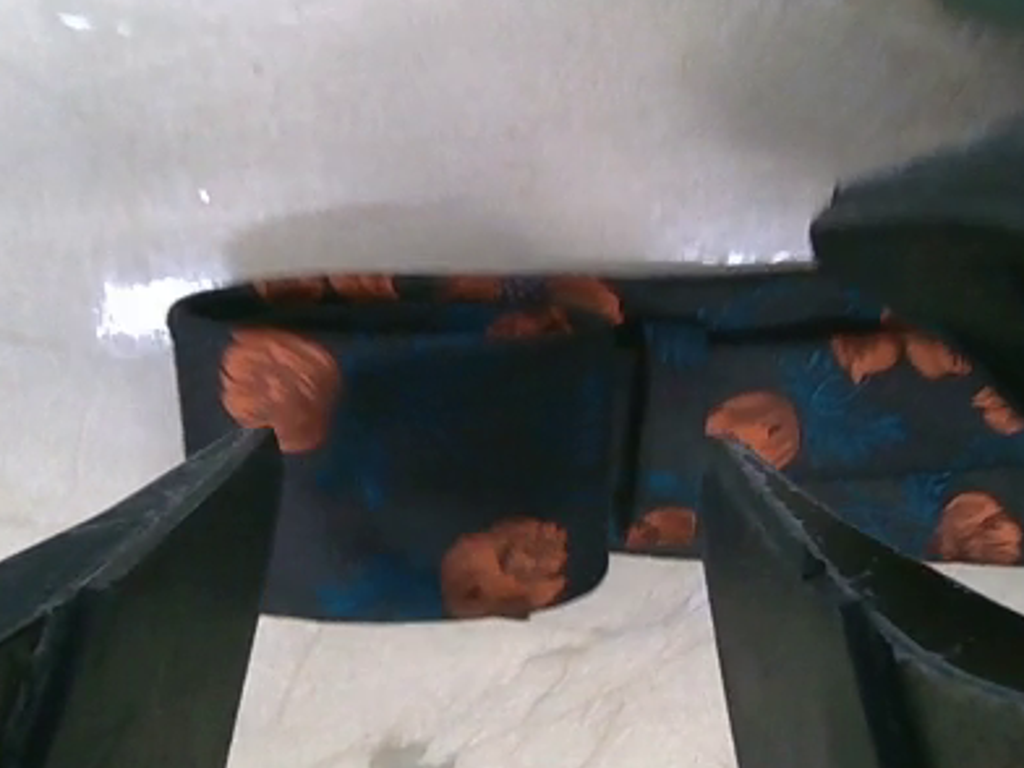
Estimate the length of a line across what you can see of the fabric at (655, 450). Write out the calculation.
Actual size ≈ 5.9 cm
Edges: (648, 278), (660, 554)
Size in the image = √((660 − 648)² + (554 − 278)²) = 276 px
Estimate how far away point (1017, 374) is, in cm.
13.9
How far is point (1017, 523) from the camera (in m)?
0.227
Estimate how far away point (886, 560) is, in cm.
9.7
